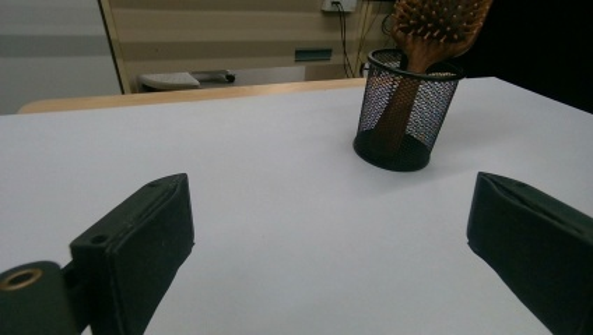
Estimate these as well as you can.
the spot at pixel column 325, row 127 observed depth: 37.2 centimetres
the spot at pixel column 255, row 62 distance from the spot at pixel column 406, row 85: 134.0 centimetres
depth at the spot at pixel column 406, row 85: 25.9 centimetres
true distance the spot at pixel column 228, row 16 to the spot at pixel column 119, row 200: 128.1 centimetres
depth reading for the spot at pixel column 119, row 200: 23.9 centimetres
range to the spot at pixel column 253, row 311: 17.2 centimetres
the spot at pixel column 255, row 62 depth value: 148.6 centimetres
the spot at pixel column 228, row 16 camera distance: 131.0 centimetres
